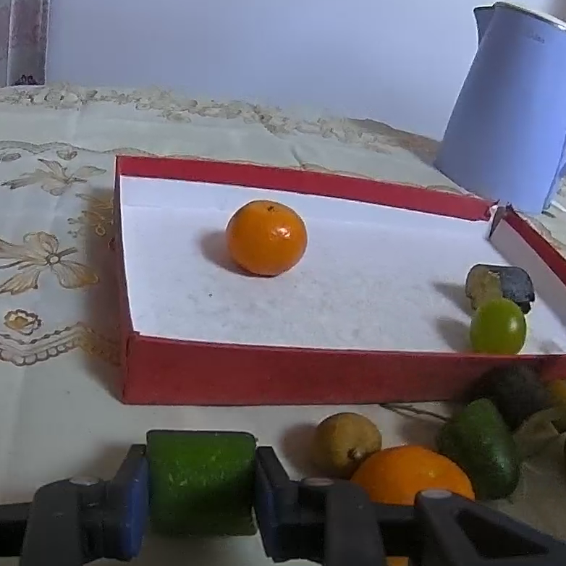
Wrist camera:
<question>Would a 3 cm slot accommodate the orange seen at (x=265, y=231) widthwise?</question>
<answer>No</answer>
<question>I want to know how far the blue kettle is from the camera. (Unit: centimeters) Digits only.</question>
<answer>49.4</answer>
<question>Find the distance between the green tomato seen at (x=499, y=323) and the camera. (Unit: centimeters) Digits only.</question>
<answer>25.5</answer>
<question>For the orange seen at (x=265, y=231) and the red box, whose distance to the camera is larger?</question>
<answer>orange</answer>
